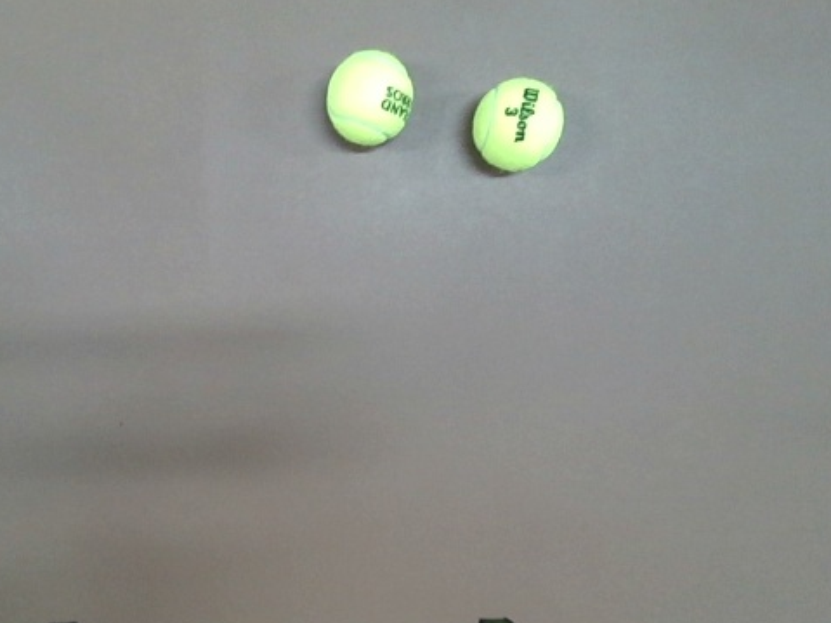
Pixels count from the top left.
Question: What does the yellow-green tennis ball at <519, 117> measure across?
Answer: The yellow-green tennis ball at <519, 117>: about 68 millimetres.

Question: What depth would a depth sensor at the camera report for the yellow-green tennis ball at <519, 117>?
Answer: Estimated at 505 millimetres.

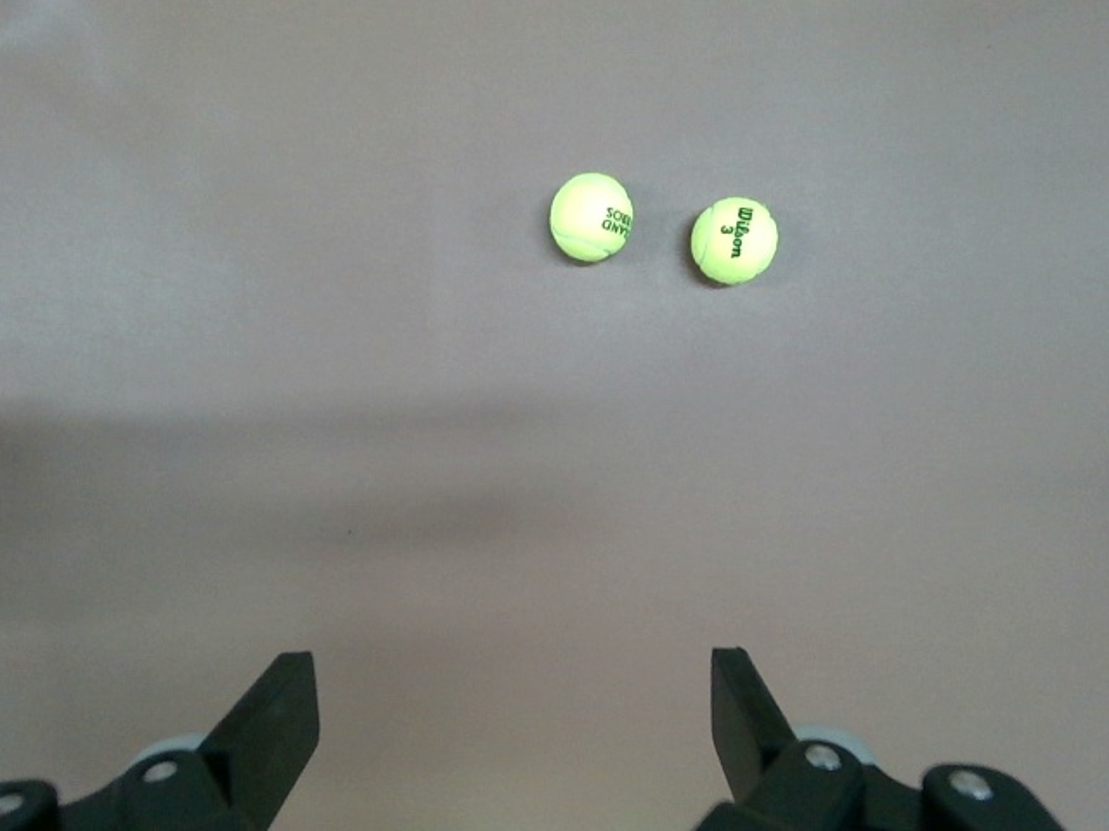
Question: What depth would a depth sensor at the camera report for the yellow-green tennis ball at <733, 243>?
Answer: Estimated at 528 millimetres.

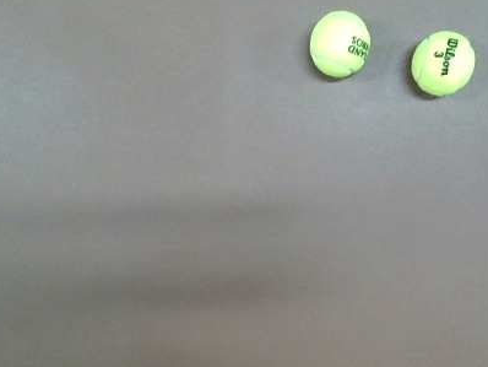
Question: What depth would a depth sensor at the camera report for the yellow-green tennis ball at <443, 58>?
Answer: Estimated at 512 millimetres.

